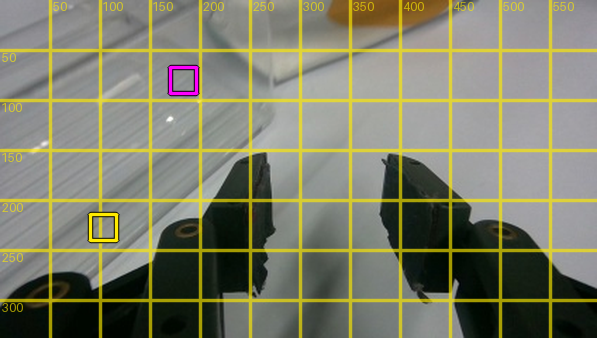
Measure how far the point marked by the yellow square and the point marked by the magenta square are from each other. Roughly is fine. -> 4 in
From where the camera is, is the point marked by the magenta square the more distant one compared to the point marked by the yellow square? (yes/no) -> yes
